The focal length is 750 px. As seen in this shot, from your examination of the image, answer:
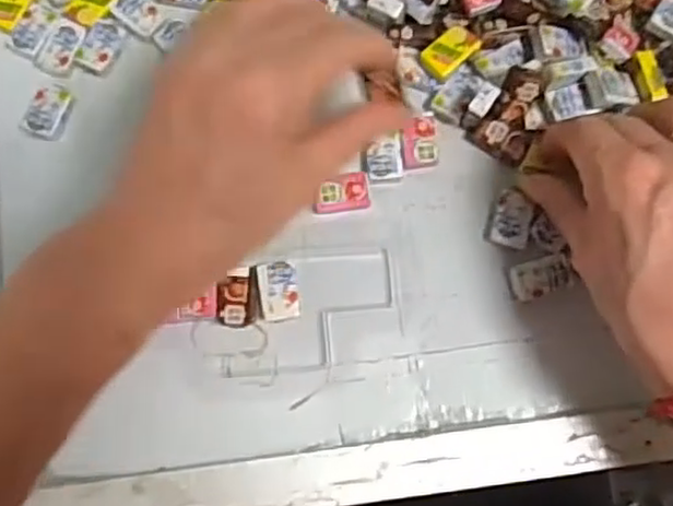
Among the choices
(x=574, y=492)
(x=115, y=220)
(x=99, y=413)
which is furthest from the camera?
(x=574, y=492)

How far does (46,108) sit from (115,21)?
55 mm

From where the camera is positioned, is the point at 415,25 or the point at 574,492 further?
the point at 574,492

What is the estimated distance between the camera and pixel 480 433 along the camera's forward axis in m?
0.342

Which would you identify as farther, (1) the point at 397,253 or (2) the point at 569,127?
(1) the point at 397,253

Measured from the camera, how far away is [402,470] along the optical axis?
33.9 centimetres

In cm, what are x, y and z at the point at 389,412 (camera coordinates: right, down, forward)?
(2.4, 7.1, 34.3)

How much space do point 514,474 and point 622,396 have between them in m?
0.058

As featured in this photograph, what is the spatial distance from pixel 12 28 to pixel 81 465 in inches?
8.30

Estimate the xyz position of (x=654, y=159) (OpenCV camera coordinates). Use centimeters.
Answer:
(11.7, -3.5, 27.2)

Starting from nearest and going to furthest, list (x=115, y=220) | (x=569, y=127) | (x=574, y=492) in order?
(x=115, y=220) → (x=569, y=127) → (x=574, y=492)

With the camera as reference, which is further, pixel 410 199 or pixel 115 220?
pixel 410 199

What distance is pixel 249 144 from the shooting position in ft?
0.797

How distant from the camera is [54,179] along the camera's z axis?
0.363 m

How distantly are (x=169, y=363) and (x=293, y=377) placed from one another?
0.057 meters

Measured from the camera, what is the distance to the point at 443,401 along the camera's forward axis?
34.4 centimetres

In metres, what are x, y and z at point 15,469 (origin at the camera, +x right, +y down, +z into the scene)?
(-0.097, 0.065, 0.234)

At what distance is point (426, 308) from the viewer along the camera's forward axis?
351 mm

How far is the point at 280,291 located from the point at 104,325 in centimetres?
11.3

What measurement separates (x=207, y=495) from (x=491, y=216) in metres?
0.179

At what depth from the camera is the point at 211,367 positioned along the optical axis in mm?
348

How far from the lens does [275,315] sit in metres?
0.343

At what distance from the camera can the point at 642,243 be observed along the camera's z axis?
0.267 meters
